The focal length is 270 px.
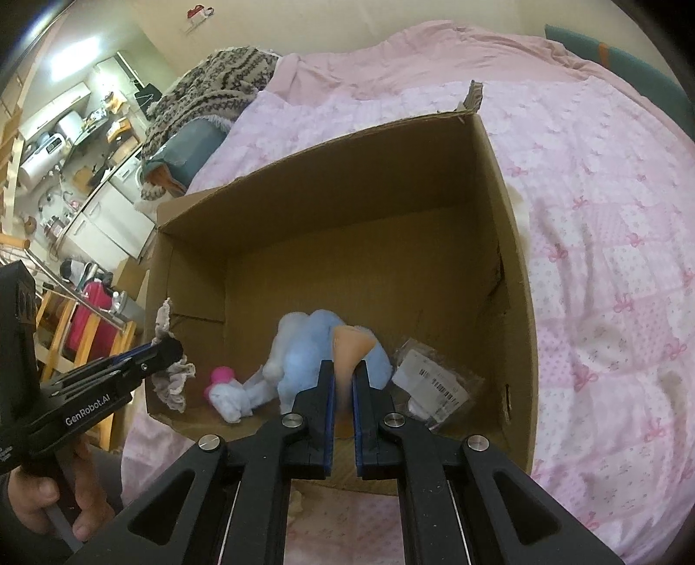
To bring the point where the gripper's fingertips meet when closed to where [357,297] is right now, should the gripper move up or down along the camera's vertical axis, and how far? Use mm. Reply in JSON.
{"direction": "up", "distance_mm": 40}

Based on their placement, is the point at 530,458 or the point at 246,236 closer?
the point at 530,458

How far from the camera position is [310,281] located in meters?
0.245

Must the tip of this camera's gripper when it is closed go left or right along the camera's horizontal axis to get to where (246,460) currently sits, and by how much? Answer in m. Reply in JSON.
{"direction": "left", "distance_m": 0.030}

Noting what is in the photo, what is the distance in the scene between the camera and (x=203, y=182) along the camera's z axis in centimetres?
44.7

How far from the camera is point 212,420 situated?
0.654ft

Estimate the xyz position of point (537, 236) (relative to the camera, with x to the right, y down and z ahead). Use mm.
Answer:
(199, -67, 219)

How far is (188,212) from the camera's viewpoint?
191 mm

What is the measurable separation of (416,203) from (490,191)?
0.094m

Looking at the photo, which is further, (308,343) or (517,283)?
(308,343)

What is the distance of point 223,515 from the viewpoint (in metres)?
0.048

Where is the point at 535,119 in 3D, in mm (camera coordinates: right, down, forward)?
(352, -336, 311)

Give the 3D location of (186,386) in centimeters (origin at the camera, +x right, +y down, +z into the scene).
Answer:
(-16.0, 8.5, 22.5)

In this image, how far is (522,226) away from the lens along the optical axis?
0.669ft

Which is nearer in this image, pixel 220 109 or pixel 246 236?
pixel 246 236

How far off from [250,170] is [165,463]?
52.7cm

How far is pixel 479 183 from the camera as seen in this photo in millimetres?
141

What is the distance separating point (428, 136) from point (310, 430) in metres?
0.152

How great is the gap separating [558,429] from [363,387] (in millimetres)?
167

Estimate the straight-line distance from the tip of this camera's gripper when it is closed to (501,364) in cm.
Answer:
9.5

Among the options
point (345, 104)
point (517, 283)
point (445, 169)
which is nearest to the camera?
point (517, 283)

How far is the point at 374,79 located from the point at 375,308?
3.273ft

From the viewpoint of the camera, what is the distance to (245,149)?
0.503 metres

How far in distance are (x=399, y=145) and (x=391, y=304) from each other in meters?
0.120

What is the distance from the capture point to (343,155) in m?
0.144

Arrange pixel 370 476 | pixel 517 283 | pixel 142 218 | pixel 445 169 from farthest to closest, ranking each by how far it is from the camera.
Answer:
pixel 142 218, pixel 445 169, pixel 517 283, pixel 370 476

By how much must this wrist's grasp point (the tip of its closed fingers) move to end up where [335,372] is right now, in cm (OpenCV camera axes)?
(-0.5, -0.6, -1.7)
